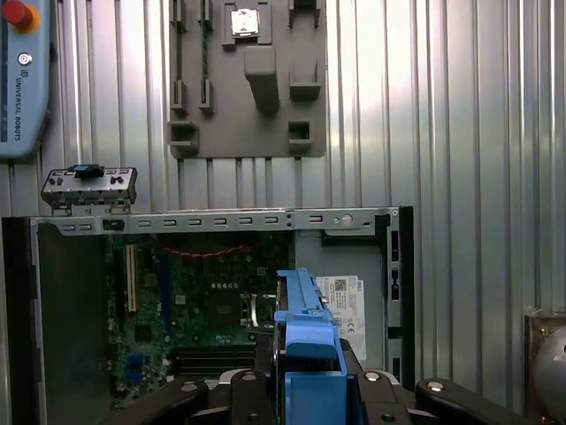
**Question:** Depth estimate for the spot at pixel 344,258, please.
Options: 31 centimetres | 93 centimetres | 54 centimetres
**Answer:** 31 centimetres

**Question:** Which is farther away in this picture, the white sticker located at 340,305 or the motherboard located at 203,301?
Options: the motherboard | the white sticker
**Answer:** the motherboard

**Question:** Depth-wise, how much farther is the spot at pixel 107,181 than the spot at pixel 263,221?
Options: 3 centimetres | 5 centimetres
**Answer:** 5 centimetres

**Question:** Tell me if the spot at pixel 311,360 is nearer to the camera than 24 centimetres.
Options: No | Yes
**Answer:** Yes

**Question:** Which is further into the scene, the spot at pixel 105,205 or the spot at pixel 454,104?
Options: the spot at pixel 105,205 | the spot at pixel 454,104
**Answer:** the spot at pixel 454,104

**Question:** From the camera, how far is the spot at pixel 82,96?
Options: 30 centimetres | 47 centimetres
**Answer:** 47 centimetres

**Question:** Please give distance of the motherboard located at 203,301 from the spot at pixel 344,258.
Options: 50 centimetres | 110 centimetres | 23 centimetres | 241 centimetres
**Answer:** 23 centimetres

